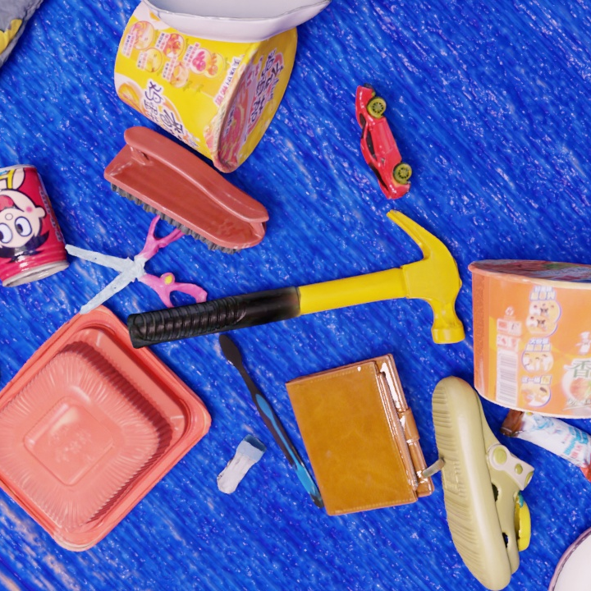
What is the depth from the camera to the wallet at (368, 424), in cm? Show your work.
Edge pixels: (338, 366), (382, 508)
Physical size across the view ≈ 13.2 cm
Size in the image = √((382 - 338)² + (508 - 366)²) = 149 px
Focal length ≈ 750 px
Depth = focal length × physical size / size in the image = 750 × 13.2 / 149 = 66.4 cm
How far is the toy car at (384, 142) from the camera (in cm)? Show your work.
Edge pixels: (358, 87), (400, 197)
Physical size across the view ≈ 10.6 cm
Size in the image = √((400 - 358)² + (197 - 87)²) = 118 px
Depth = focal length × physical size / size in the image = 750 × 10.6 / 118 = 67.4 cm
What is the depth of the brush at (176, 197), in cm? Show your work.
Edge pixels: (119, 151), (262, 238)
Physical size across the view ≈ 14.6 cm
Size in the image = √((262 - 119)² + (238 - 151)²) = 167 px
Depth = focal length × physical size / size in the image = 750 × 14.6 / 167 = 65.6 cm
